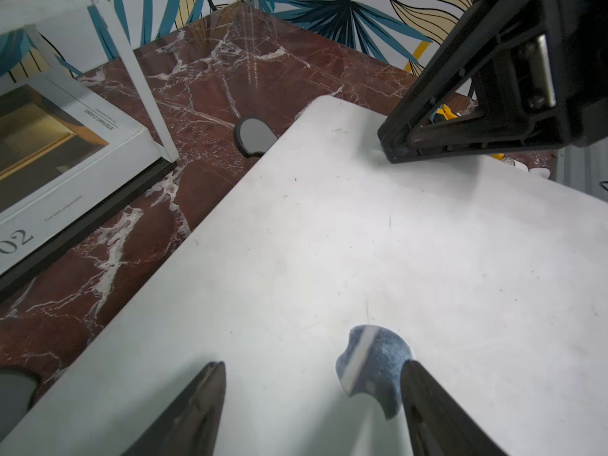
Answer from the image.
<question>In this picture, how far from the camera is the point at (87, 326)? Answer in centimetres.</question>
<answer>23.6 centimetres</answer>
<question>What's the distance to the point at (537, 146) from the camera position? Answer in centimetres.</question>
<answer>11.9 centimetres</answer>
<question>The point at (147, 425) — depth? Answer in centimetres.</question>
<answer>9.2 centimetres</answer>
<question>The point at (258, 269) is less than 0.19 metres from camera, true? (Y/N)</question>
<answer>Y</answer>
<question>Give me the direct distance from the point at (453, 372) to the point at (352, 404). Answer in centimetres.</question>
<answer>4.6 centimetres</answer>
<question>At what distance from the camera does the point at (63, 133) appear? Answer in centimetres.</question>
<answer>27.8 centimetres</answer>
